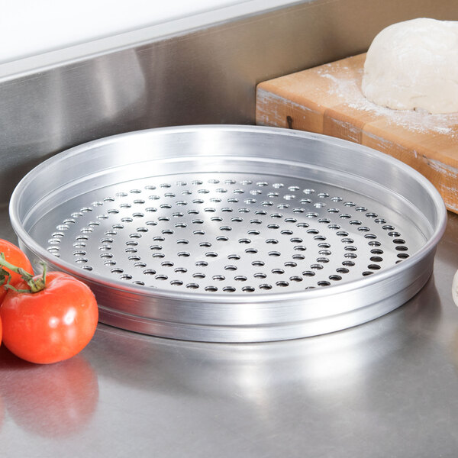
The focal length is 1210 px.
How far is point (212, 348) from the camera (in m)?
0.84
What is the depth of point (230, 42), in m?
1.13
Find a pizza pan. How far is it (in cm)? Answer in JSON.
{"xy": [233, 229], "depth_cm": 99.0}
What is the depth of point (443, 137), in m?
1.04
